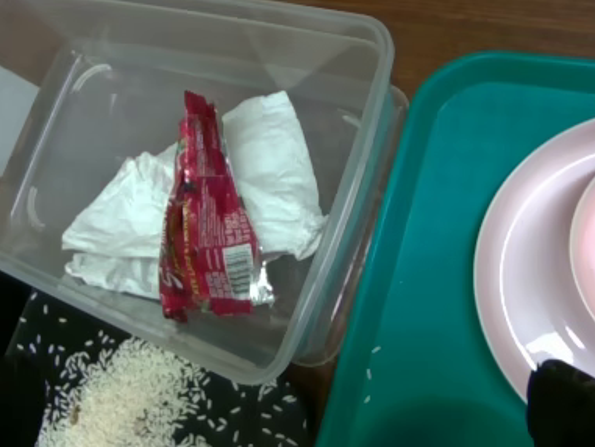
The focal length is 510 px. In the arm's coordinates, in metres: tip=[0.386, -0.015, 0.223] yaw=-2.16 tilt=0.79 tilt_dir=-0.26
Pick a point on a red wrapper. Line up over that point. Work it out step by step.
Red wrapper: at (210, 257)
Going straight down, the gripper lands at: (405, 359)
Error right in the image ≈ -0.105 m
Error up in the image ≈ 0.058 m
Image right, in the arm's axes = (cos(yaw), sin(yaw)) = (cos(-2.16), sin(-2.16)) = (-0.556, -0.831)
Image up, in the arm's axes = (-sin(yaw), cos(yaw)) = (0.831, -0.556)
Move = error right · image right + error up · image up = -0.105 · (-0.556, -0.831) + 0.058 · (0.831, -0.556) = (0.107, 0.055) m
Goal = tip + move = (0.386, -0.015) + (0.107, 0.055) = (0.493, 0.040) m
Length of the move = √(0.107² + 0.055²) = 0.120 m
Lined up before the move (within 0.02 m)? 0.120 ≥ 0.02, so no
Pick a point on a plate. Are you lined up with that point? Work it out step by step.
Plate: at (539, 325)
Going straight down, the gripper lands at: (405, 359)
Error right in the image ≈ 0.074 m
Error up in the image ≈ 0.018 m
Image right, in the arm's axes = (cos(yaw), sin(yaw)) = (cos(-2.16), sin(-2.16)) = (-0.556, -0.831)
Image up, in the arm's axes = (-sin(yaw), cos(yaw)) = (0.831, -0.556)
Move = error right · image right + error up · image up = 0.074 · (-0.556, -0.831) + 0.018 · (0.831, -0.556) = (-0.026, -0.072) m
Goal = tip + move = (0.386, -0.015) + (-0.026, -0.072) = (0.360, -0.087) m
Length of the move = √((-0.026)² + (-0.072)²) = 0.077 m
Lined up (within 0.02 m)? 0.077 ≥ 0.02, so no
